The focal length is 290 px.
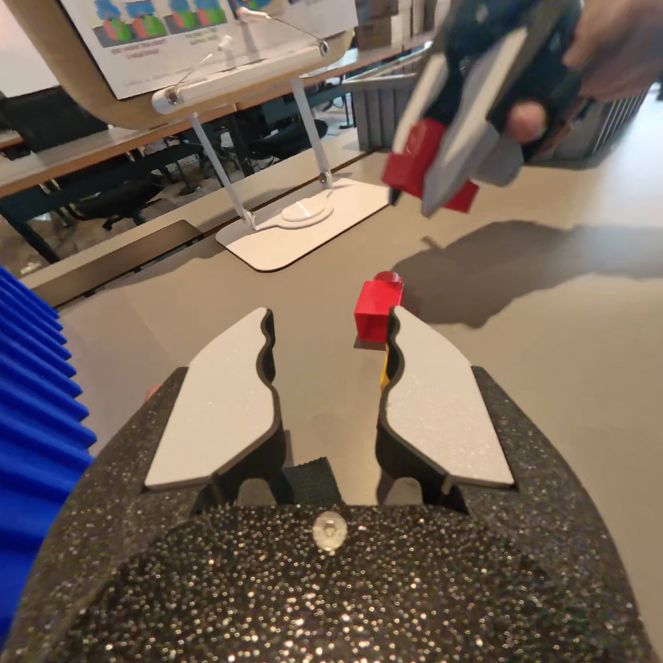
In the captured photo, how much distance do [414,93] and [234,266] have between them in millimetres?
246

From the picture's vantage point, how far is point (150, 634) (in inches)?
1.50

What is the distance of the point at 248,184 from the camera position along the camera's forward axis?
554mm

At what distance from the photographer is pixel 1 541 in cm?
10.5

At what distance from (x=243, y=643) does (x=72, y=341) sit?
0.380 meters

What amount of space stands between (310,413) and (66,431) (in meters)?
0.166

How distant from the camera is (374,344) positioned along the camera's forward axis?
227 mm

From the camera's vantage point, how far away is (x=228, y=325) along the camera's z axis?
279 millimetres

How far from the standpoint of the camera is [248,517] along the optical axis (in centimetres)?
5.0

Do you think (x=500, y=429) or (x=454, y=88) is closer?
(x=500, y=429)

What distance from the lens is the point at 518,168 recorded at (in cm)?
19.0

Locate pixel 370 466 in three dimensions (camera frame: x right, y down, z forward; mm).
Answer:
(23, 78, 165)

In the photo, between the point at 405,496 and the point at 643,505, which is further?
the point at 643,505

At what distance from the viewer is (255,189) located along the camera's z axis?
0.527 metres

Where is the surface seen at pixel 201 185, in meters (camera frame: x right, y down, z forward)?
(-1.452, -1.616, 3.248)

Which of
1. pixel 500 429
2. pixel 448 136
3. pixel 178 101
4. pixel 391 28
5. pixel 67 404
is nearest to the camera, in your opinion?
pixel 500 429

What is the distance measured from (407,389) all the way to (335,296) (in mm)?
202

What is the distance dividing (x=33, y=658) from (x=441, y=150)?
23.2 centimetres

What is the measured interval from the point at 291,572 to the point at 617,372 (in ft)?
0.732

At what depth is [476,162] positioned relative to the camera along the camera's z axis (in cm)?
16.9

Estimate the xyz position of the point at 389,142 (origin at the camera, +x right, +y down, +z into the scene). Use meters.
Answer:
(0.106, -0.348, 0.539)

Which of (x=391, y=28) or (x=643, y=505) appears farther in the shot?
(x=391, y=28)

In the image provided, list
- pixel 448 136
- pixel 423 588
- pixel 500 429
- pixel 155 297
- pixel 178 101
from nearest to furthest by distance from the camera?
pixel 423 588 → pixel 500 429 → pixel 448 136 → pixel 178 101 → pixel 155 297
